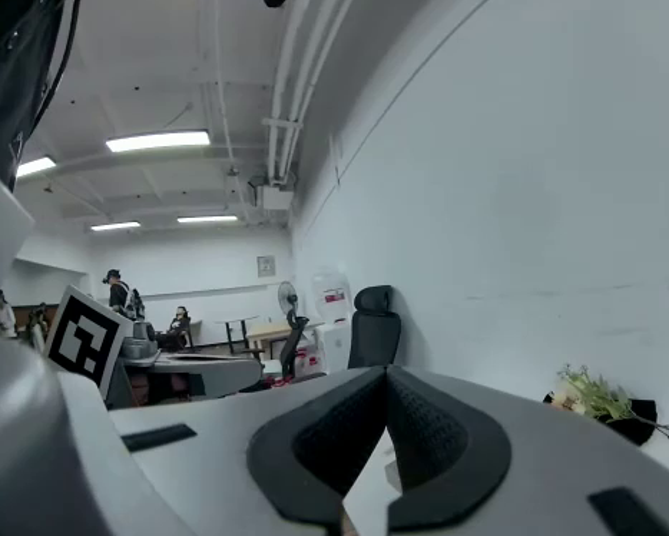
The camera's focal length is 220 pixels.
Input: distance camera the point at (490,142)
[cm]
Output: 51.9 cm
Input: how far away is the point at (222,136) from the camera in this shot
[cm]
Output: 298.9 cm
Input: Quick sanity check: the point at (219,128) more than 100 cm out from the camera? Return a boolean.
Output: true
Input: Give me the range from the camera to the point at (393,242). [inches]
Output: 45.4 in
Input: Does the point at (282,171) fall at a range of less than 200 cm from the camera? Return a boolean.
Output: false
